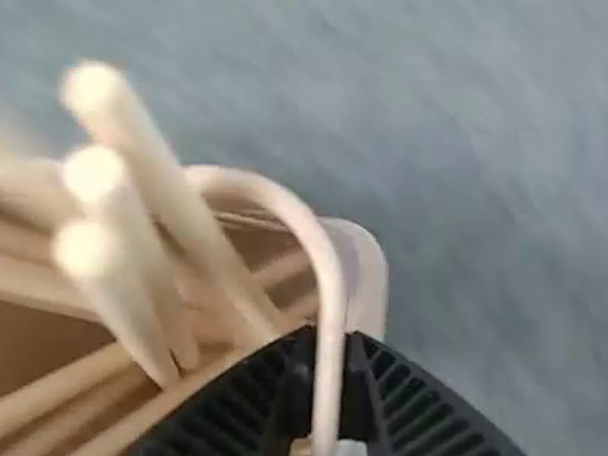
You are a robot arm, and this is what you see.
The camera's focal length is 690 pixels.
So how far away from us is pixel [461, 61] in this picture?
30.6 centimeters.

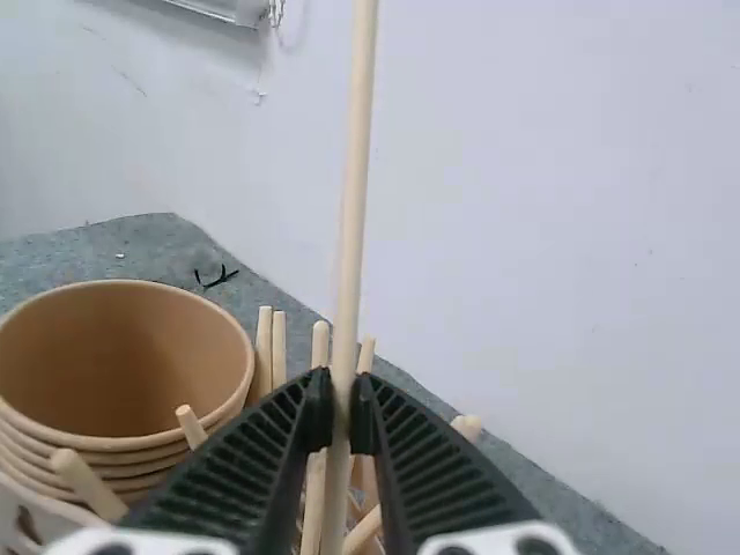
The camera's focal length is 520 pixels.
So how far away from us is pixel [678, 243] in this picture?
32.8 centimeters.

